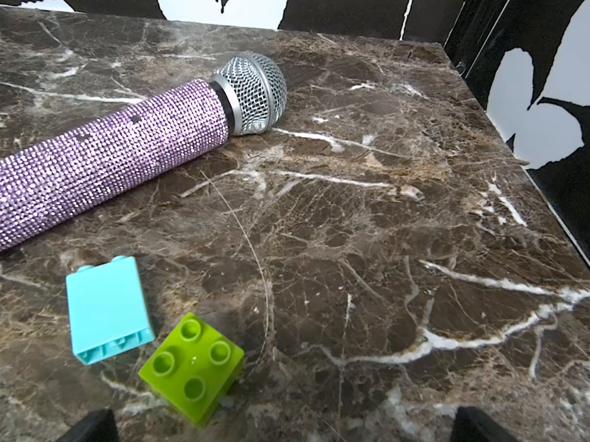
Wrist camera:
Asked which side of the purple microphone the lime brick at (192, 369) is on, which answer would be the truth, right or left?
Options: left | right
right
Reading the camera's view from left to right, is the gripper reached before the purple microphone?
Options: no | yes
no
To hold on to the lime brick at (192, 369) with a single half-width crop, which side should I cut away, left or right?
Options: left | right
right
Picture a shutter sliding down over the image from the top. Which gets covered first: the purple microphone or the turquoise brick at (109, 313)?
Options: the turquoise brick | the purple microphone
the purple microphone
